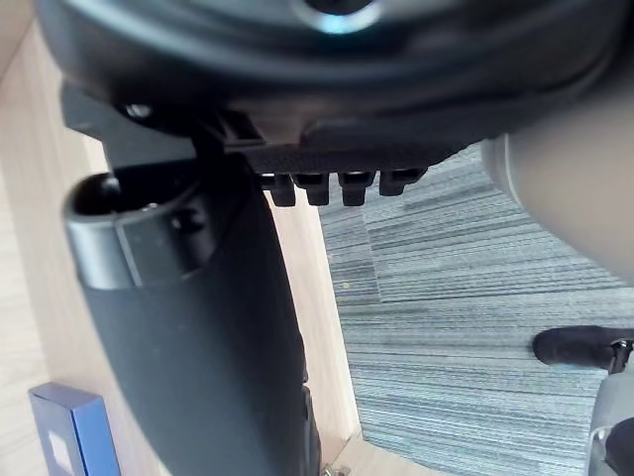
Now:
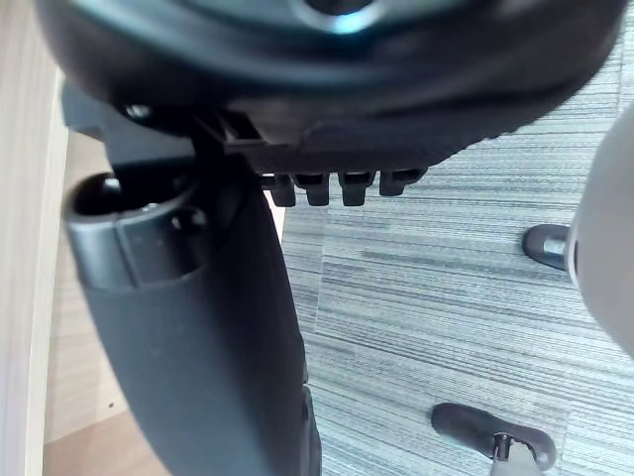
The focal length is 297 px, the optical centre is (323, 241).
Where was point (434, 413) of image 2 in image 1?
[535, 344]
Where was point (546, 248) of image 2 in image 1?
hidden
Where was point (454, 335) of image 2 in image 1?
[531, 257]
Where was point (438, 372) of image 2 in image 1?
[526, 300]
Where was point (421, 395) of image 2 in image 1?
[515, 330]
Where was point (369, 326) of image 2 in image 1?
[435, 278]
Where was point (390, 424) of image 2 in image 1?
[491, 370]
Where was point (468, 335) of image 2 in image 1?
[547, 251]
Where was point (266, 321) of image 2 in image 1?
on the gripper
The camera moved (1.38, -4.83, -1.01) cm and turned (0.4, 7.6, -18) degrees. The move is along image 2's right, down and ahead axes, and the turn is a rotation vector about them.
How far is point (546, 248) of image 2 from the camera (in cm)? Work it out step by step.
Match in image 1: hidden, so can't triangulate
Depth by eye ~ 47.9 cm
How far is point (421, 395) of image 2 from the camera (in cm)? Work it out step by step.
Match in image 1: (515, 330)
Lens distortion: small
With the camera's turn undone = (515, 330) rotated by (-0.4, -7.6, 18) degrees = (430, 372)
Shift in y = 372 - 395 = -23 px
Pixels from centre = 372 - 241 = 131 px
Depth = (focal length * move down - pixels from centre * move ahead) / shift = (297 * (-4.83) - 131 * (-1.01)) / (-23) = (-1434.51 - (-132.31)) / (-23) = -1302.2 / (-23) = 56.6 cm
